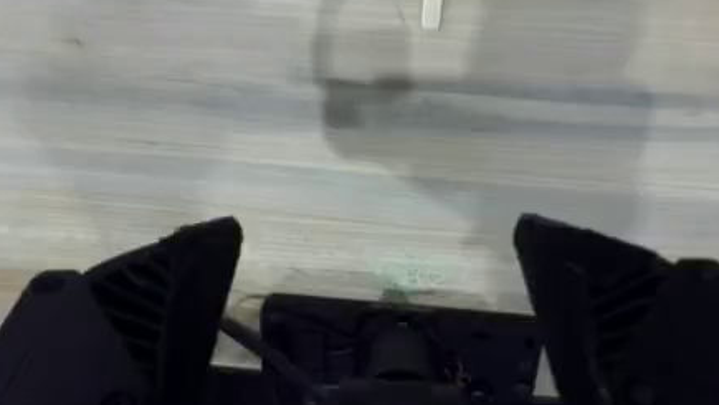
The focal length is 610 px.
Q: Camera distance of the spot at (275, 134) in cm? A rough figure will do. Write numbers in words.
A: thirty-nine centimetres
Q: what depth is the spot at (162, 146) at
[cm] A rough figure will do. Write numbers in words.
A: forty centimetres
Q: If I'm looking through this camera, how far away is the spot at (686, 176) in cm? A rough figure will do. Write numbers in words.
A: thirty-eight centimetres
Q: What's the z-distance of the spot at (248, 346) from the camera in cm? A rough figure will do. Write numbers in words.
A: forty centimetres
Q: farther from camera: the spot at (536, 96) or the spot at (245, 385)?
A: the spot at (245, 385)
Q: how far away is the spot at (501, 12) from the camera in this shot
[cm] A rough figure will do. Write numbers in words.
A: thirty-five centimetres
